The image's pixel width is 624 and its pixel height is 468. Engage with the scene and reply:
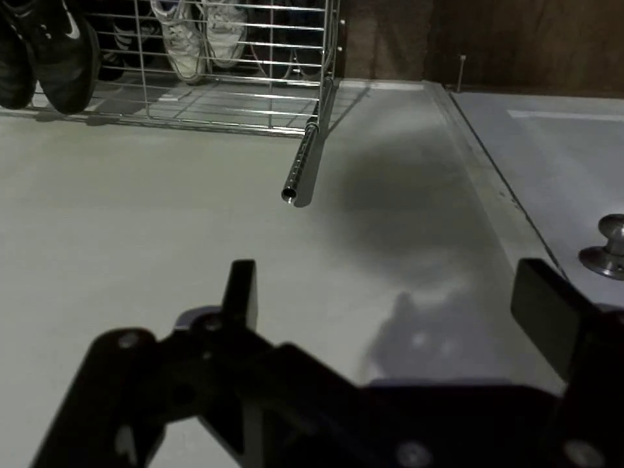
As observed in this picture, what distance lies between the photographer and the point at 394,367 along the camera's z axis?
0.416 meters

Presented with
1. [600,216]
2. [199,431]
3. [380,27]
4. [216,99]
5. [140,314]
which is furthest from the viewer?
[380,27]

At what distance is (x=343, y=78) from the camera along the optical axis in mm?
1456

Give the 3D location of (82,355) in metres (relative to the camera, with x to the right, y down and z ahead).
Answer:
(-0.204, 0.108, 0.419)

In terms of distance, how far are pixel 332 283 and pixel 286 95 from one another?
808mm

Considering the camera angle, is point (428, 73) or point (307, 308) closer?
point (307, 308)

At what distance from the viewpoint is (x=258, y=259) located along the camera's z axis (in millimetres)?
563

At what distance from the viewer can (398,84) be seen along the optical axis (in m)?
1.401

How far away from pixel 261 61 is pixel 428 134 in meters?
0.513

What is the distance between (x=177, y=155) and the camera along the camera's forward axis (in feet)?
2.769

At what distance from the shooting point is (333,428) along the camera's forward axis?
0.248 feet

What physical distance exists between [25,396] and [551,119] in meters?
1.185

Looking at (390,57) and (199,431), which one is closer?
(199,431)

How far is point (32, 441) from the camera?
0.345 metres

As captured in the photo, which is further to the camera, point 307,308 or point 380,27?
point 380,27

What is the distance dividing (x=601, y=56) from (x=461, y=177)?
0.899m

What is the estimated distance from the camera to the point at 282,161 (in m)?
0.836

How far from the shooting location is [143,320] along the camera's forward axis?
0.462 meters

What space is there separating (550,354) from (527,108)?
125.3cm

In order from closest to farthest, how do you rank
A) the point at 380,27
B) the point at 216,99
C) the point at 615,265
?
the point at 615,265 → the point at 216,99 → the point at 380,27

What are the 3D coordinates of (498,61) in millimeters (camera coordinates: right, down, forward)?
(544, -504, 1409)

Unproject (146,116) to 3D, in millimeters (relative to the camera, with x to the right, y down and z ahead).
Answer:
(-361, -256, 1030)

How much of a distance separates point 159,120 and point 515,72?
1034 mm
